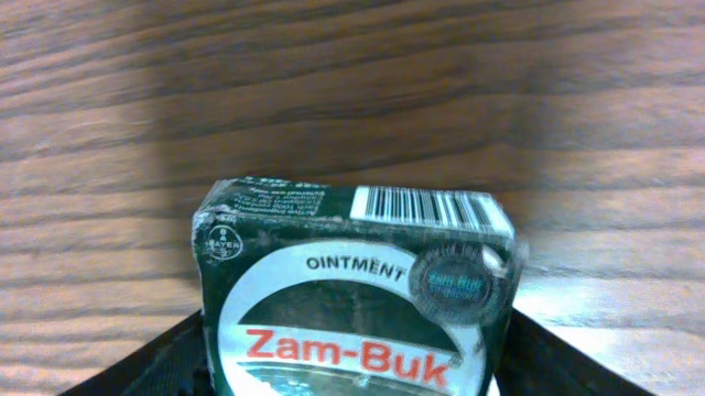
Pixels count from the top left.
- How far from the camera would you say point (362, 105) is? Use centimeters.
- Maybe 8.2 centimeters.
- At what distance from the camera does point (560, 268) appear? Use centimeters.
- It's roughly 9.0 centimeters from the lens.
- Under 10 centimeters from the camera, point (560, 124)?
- Yes
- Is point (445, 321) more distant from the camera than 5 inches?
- No
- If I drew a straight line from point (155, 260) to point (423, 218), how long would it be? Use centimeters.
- It comes to 8.2 centimeters.
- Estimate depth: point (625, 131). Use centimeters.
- It's roughly 7.7 centimeters from the lens.
